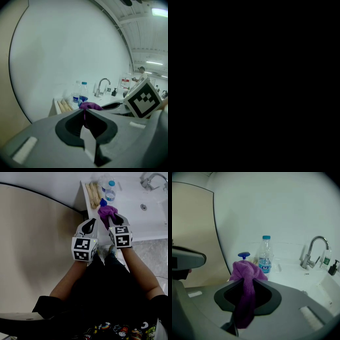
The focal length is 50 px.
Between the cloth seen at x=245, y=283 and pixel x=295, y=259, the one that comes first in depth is the cloth seen at x=245, y=283.
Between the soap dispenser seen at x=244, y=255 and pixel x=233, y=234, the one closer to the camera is the soap dispenser seen at x=244, y=255.
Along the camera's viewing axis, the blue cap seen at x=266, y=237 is 0.190m out.
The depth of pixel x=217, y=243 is 0.453m.
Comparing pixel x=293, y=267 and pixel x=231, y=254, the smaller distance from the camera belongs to pixel x=293, y=267.
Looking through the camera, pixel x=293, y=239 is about 0.341m away.
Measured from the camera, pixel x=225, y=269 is 0.541m away.
